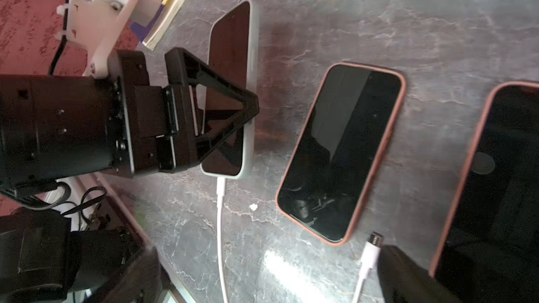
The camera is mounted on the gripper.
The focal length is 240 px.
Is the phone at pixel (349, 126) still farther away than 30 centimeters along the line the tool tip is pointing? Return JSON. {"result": false}
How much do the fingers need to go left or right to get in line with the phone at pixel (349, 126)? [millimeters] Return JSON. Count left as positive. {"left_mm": -76}
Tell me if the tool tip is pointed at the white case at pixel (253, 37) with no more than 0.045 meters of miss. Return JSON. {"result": false}
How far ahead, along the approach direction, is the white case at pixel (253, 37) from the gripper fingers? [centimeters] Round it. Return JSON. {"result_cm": 16}
